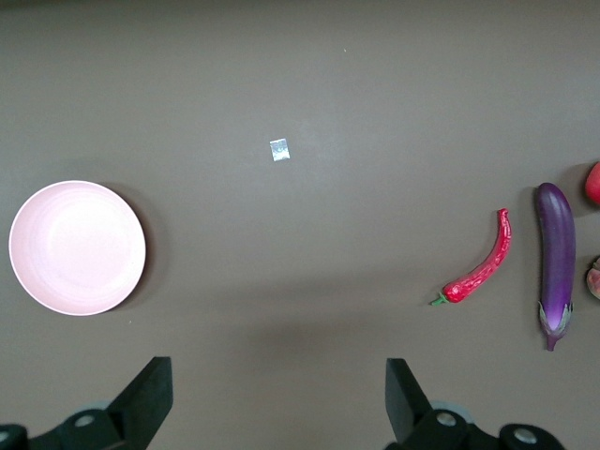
- the fingertips are the origin. camera axes are x right, y down, z forward. where is the curved red chili pepper, in cm?
= (24.0, 2.7, 36.6)
- How far is the small pale scrap from the closed-fingertip point along each camera axis (x right, y down, z forward)? Report x, y, z in cm, measured from the fingertips.
= (-2.4, -17.9, 37.5)
